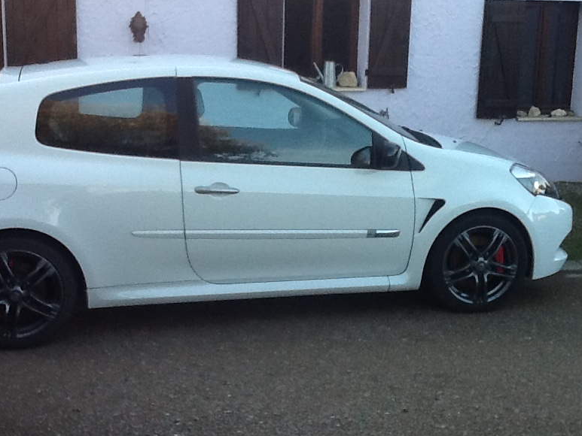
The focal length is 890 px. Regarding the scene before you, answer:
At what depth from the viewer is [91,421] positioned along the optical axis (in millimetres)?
4093

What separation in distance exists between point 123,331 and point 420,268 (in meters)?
1.85

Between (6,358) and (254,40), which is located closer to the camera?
(6,358)

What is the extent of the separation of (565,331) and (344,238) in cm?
147

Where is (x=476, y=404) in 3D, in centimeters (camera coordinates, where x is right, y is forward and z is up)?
(90, 433, -91)

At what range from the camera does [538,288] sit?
20.9 ft

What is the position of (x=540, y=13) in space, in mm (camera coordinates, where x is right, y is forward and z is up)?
(2951, 10550, 2421)

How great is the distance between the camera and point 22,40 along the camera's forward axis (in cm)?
881

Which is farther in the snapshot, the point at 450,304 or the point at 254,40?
the point at 254,40

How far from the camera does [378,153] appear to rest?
5.32 meters

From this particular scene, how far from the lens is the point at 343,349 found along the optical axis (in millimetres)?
5080

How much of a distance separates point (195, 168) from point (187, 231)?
36 centimetres

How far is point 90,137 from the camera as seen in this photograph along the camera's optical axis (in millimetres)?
4997

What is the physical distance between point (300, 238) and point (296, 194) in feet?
0.87

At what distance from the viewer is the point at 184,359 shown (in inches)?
193

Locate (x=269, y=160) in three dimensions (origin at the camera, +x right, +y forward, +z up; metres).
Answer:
(-0.13, 5.19, 0.34)

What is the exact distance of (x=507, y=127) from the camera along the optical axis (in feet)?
34.1

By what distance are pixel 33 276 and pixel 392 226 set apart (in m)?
2.11

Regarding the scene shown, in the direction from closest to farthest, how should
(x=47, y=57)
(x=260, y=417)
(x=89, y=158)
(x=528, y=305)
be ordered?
(x=260, y=417) < (x=89, y=158) < (x=528, y=305) < (x=47, y=57)

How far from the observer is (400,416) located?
4191 millimetres

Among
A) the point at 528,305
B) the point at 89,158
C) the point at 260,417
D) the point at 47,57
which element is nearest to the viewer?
the point at 260,417

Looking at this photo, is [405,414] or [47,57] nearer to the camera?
[405,414]

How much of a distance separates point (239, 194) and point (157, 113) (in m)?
0.66
